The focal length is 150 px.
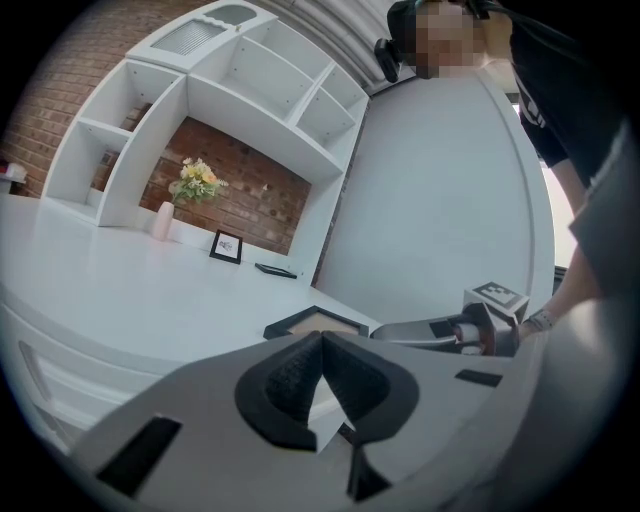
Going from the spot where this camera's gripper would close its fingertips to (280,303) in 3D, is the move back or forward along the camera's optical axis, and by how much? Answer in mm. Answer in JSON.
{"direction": "forward", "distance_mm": 172}

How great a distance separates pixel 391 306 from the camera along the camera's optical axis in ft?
2.02

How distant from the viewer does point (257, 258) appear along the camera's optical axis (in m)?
0.65

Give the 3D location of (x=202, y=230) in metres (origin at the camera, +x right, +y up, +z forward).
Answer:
(-0.453, 0.095, 0.502)

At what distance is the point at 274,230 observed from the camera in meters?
0.78

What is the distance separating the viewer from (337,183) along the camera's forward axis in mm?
613

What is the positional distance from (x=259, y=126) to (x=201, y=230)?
449mm

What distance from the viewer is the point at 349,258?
2.872 feet

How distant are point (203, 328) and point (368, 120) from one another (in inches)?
67.39

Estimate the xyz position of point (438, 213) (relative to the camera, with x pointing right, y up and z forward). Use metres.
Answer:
(0.527, 0.182, 0.549)

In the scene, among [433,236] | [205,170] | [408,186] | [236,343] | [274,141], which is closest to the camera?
[236,343]

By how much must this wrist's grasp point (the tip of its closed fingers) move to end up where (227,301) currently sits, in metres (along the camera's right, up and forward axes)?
(-0.146, -0.018, 0.094)

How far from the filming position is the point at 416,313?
1.726 ft

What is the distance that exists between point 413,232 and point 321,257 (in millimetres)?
582

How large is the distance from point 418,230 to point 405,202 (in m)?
0.17

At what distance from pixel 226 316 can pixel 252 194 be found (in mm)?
668

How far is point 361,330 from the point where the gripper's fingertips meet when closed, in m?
0.15

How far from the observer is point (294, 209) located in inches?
32.79

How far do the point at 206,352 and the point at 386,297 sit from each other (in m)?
0.69

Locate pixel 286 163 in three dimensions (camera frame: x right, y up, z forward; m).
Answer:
(-0.151, 0.434, 0.644)

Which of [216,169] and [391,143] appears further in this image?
[391,143]

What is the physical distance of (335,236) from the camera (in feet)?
3.32

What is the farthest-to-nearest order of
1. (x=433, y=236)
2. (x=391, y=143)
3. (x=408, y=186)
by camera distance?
1. (x=391, y=143)
2. (x=408, y=186)
3. (x=433, y=236)

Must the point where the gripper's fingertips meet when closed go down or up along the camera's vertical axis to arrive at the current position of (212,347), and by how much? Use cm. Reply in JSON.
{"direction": "down", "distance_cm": 2.9}

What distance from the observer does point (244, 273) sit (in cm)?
41.2

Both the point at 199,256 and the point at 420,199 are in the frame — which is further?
the point at 420,199

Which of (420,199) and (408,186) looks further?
(408,186)
